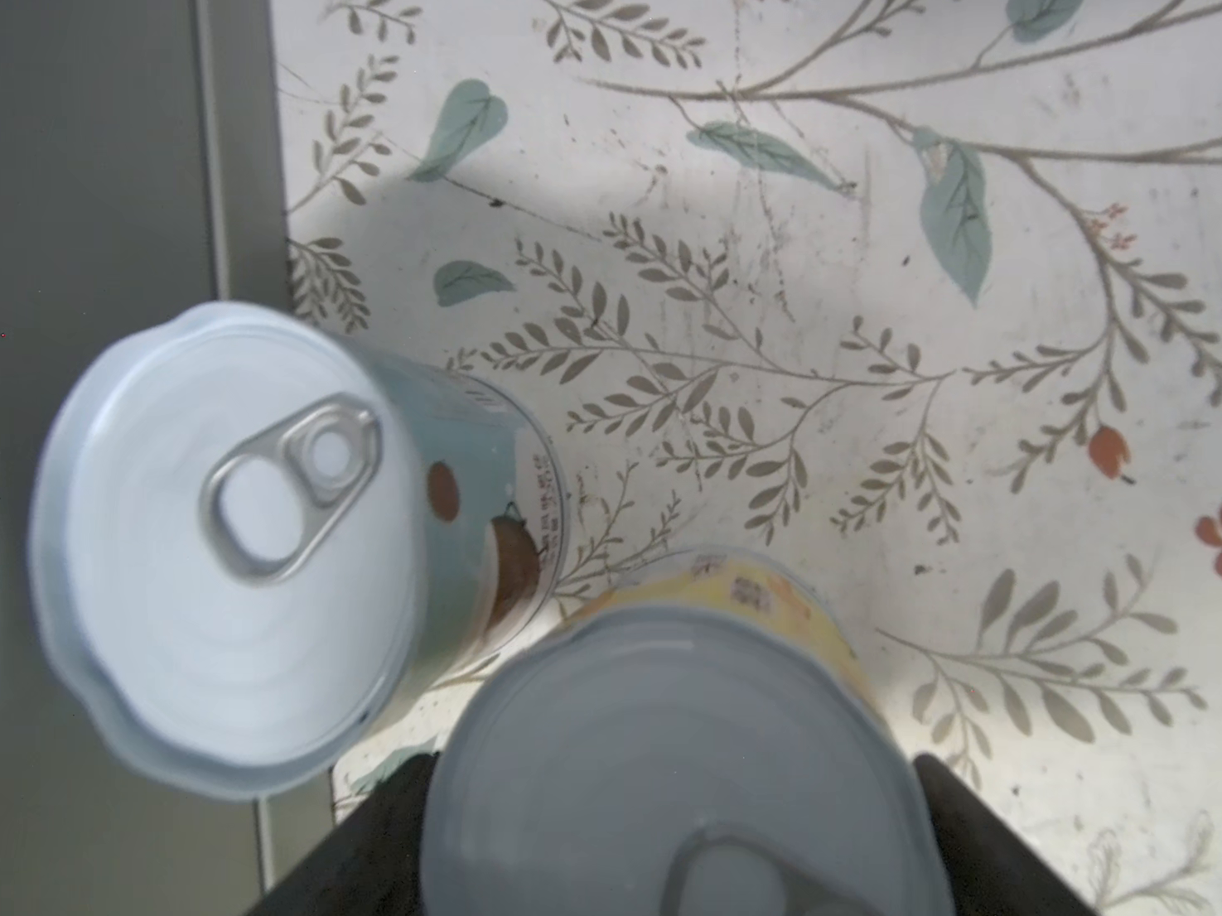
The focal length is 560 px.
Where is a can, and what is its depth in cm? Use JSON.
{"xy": [678, 817], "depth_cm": 7.3}
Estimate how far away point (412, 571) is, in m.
0.088
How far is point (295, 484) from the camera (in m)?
0.091
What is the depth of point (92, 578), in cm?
9.5
